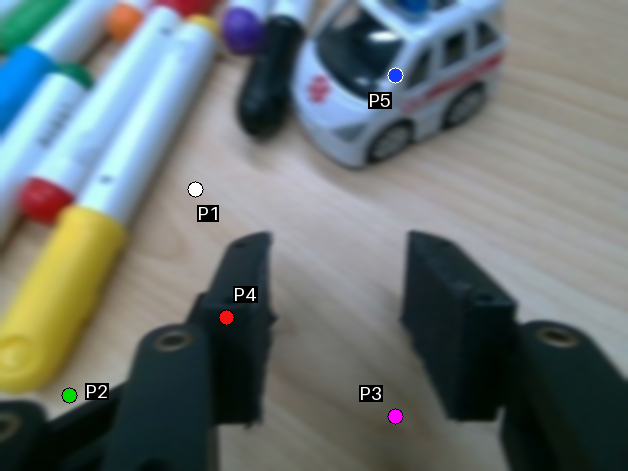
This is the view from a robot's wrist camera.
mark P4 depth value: 6.7 cm.
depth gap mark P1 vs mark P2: 2.9 cm.
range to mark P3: 10.2 cm.
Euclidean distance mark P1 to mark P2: 6.7 cm.
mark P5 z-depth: 11.2 cm.
